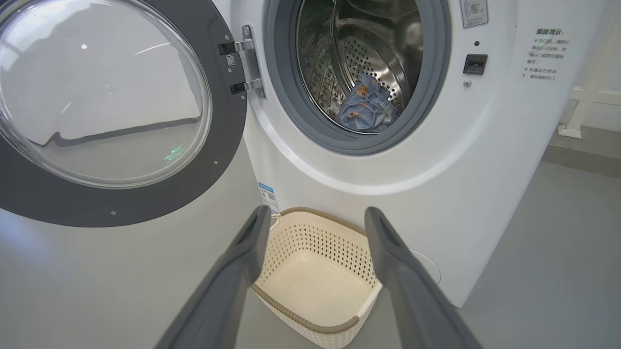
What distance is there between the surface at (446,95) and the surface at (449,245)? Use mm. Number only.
244
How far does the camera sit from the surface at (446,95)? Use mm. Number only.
303
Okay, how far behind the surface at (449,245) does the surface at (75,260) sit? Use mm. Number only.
255
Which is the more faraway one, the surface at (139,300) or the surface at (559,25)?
surface at (139,300)
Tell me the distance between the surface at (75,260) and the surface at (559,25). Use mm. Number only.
1067
